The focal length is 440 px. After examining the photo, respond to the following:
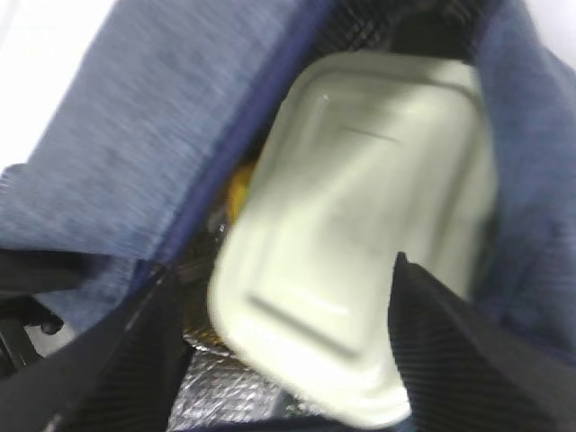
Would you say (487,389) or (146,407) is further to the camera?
(146,407)

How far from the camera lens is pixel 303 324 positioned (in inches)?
7.32

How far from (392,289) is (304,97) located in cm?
10.9

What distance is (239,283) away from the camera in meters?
0.204

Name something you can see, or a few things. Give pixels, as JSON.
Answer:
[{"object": "pear", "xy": [236, 193]}]

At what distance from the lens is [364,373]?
0.171 m

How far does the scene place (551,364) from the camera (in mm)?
73

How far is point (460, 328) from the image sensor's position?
8.4cm

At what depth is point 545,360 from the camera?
7.5 centimetres

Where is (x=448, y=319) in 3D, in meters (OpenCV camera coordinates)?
(0.031, 0.024, 0.088)

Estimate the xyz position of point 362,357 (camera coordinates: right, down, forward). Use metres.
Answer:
(0.028, 0.061, 0.172)

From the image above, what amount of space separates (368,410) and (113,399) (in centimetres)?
12.1

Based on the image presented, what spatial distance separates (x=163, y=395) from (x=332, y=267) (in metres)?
0.093

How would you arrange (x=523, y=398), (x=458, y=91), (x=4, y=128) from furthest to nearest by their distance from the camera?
(x=4, y=128), (x=458, y=91), (x=523, y=398)

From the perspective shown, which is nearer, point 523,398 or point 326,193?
point 523,398

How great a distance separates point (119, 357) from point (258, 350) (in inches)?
4.94

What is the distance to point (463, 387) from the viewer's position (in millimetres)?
77

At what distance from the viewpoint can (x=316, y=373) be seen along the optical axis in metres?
0.181
